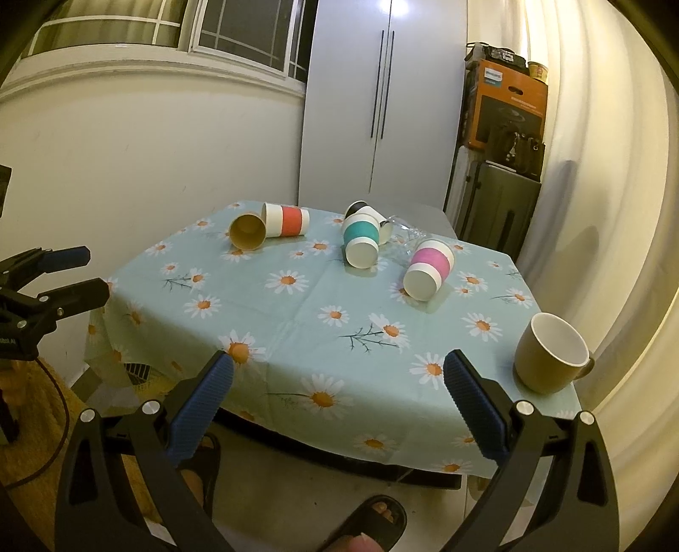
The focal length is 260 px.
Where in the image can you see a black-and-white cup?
[358,209]

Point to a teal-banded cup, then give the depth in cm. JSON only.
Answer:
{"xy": [360, 243], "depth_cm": 41.4}

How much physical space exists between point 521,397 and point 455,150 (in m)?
1.550

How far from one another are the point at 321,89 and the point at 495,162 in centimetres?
115.3

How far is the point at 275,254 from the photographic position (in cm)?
46.1

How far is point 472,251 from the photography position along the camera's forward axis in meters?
0.566

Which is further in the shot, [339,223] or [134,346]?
[339,223]

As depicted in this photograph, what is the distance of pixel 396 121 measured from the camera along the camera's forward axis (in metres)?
1.351

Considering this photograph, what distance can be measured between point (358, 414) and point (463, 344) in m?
0.164

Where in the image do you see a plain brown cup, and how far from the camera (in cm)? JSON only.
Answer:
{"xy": [247, 232], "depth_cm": 46.1}

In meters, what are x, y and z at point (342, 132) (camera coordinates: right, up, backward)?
(0.040, 0.956, -1.476)

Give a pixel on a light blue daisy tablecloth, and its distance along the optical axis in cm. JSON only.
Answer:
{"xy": [306, 305], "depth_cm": 34.7}

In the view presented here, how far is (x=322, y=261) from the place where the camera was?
45.4 cm

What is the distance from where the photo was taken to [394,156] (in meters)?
1.470

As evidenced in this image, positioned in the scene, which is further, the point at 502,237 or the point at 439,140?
the point at 439,140

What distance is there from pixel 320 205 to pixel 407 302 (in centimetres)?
153.1

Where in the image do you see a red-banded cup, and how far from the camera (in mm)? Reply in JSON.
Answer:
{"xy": [287, 220], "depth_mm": 490}

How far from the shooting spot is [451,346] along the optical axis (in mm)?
300

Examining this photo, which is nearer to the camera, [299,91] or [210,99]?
[210,99]

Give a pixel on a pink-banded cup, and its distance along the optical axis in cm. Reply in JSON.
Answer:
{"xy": [428, 269], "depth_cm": 35.3}

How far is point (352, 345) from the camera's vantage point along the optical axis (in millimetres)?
293

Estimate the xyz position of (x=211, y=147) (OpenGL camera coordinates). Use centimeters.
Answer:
(-51.0, 55.1, -88.1)

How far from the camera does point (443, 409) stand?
225 millimetres
